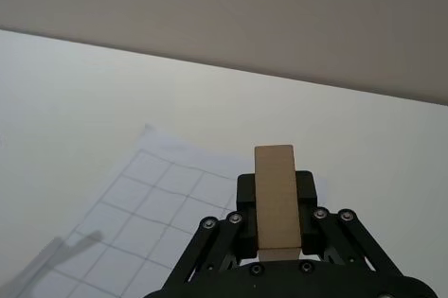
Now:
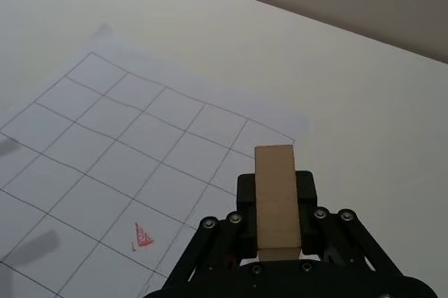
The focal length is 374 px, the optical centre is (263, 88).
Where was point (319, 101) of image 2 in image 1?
[342, 164]
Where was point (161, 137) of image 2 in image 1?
hidden
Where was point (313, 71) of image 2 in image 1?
[332, 136]
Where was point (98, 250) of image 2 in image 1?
out of view
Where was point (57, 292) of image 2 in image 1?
out of view
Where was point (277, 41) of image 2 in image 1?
[297, 113]
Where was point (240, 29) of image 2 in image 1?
[263, 108]
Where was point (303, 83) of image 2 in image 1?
[325, 149]
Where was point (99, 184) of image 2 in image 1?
[159, 267]
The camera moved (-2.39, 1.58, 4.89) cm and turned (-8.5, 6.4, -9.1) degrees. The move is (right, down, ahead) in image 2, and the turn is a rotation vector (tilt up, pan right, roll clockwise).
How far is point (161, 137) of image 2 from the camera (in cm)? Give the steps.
In image 1: hidden, so can't triangulate
Depth by eye: about 29.7 cm
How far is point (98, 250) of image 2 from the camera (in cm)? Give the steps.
In image 1: out of view, so can't triangulate
Depth by eye: about 23.2 cm
